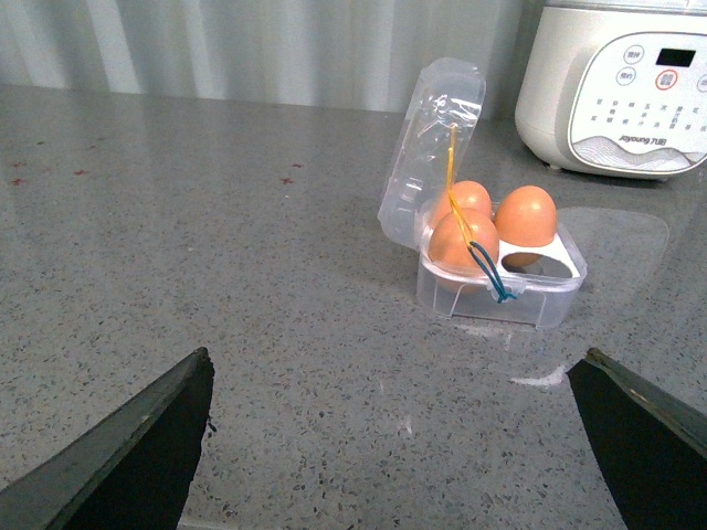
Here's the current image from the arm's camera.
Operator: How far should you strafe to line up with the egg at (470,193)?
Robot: Right 7.0 centimeters
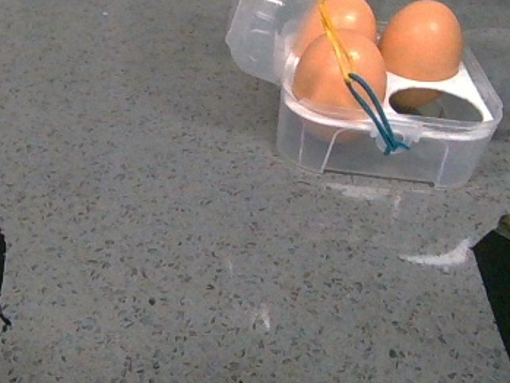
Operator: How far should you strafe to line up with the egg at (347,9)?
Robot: Right 7.1 centimeters
